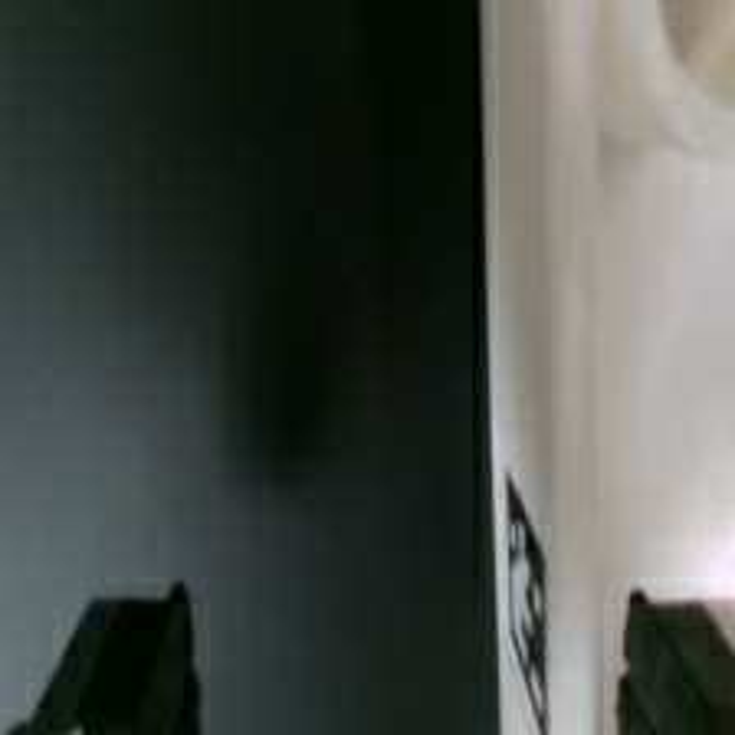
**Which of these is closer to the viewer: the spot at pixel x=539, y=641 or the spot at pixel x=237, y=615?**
The spot at pixel x=539, y=641

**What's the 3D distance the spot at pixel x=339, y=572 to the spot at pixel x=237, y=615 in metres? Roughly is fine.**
0.02 m

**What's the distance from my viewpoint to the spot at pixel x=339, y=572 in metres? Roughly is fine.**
0.11 m

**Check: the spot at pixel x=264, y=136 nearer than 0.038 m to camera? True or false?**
False

